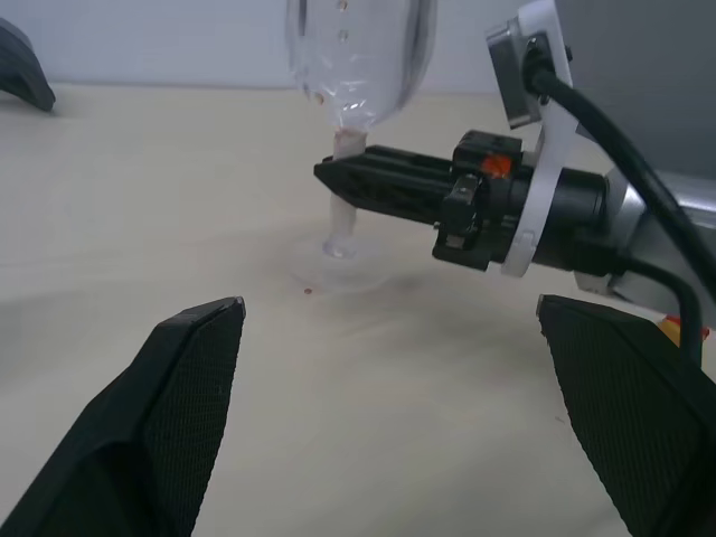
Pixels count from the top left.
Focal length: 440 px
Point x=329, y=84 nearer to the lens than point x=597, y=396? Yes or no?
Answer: no
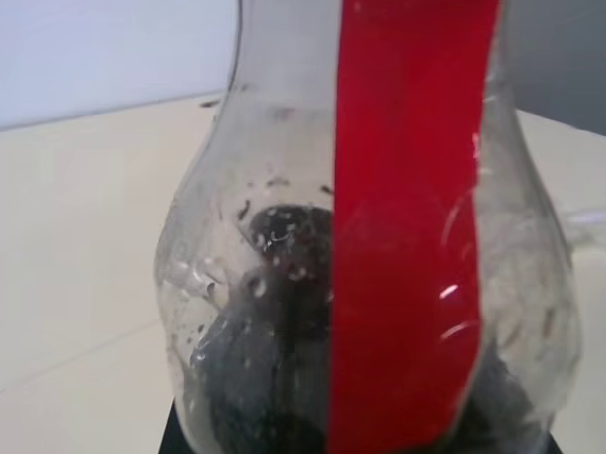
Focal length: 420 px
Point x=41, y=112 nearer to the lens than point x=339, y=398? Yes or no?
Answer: no
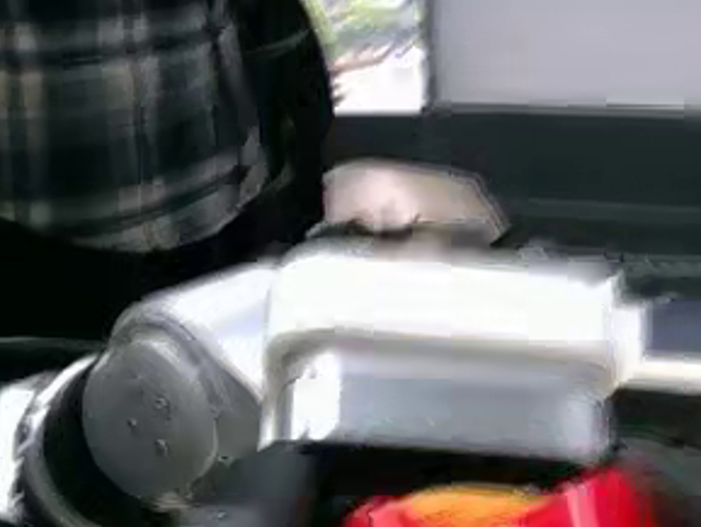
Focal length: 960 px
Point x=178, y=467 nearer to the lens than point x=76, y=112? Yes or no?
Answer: yes
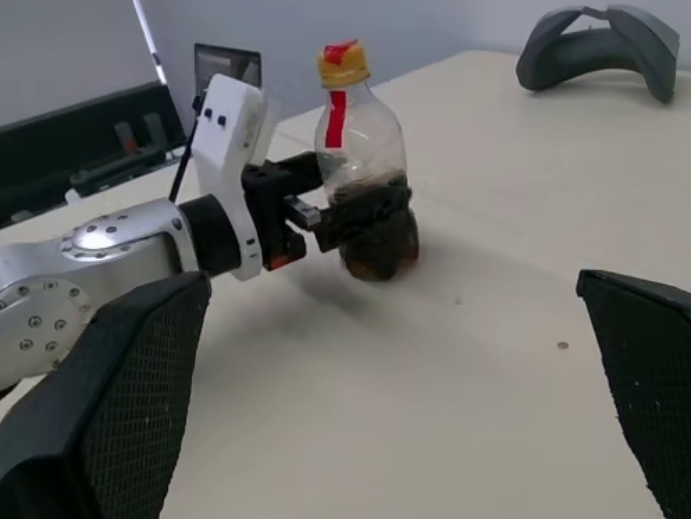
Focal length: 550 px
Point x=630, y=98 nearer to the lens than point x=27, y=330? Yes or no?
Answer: no
